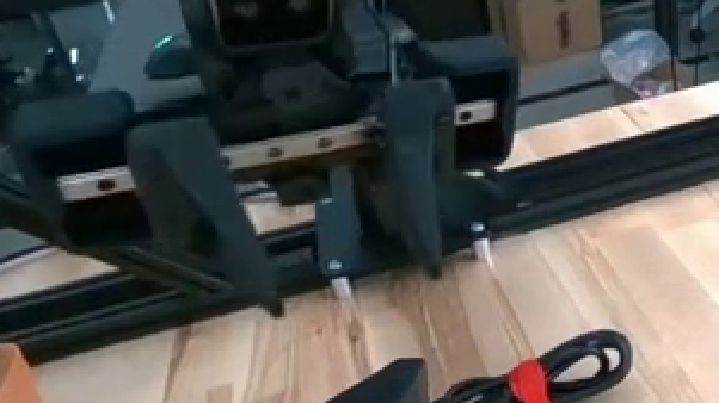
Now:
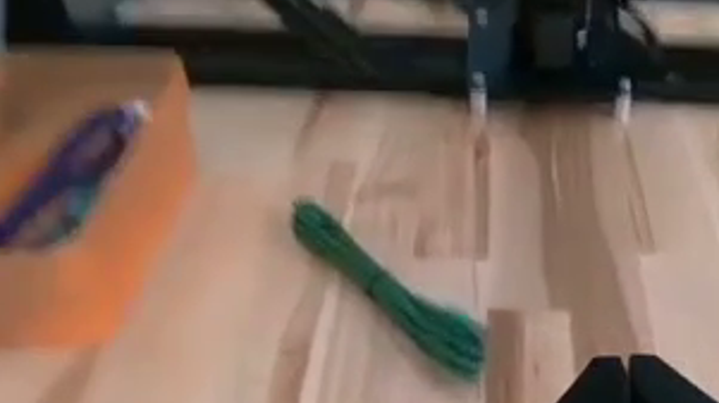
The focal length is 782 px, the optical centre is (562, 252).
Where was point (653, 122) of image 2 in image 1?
[515, 251]
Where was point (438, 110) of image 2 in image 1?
[305, 305]
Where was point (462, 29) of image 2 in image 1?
[310, 221]
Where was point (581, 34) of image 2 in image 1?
[422, 191]
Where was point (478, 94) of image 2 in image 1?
[339, 279]
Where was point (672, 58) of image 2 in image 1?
[519, 186]
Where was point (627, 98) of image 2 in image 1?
[483, 239]
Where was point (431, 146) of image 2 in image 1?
[303, 345]
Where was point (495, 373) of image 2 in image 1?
out of view
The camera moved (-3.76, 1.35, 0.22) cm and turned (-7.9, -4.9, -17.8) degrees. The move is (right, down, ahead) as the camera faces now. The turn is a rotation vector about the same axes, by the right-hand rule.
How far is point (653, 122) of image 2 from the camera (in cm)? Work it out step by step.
Same point in image 1: (515, 251)
Lens distortion: small
Corrected for the turn = (515, 251) rotated by (7.9, 4.9, 17.8) degrees = (600, 140)
Parallax in x = 600 - 653 = -53 px
Pixels from centre = 600 - 562 = 38 px
Depth = (focal length * move right - pixels from centre * move ahead) / parallax = (782 * (-3.76) - 38 * 0.22) / (-53) = (-2940.32 - 8.36) / (-53) = -2948.68 / (-53) = 55.6 cm
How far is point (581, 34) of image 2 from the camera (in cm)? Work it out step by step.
Same point in image 1: (422, 191)
Lens distortion: small
Corrected for the turn = (422, 191) rotated by (7.9, 4.9, 17.8) degrees = (529, 53)
Parallax in x = 529 - 581 = -52 px
Pixels from centre = 529 - 562 = -33 px
Depth = (focal length * move right - pixels from centre * move ahead) / parallax = (782 * (-3.76) - (-33) * 0.22) / (-52) = (-2940.32 - (-7.26)) / (-52) = -2933.06 / (-52) = 56.4 cm
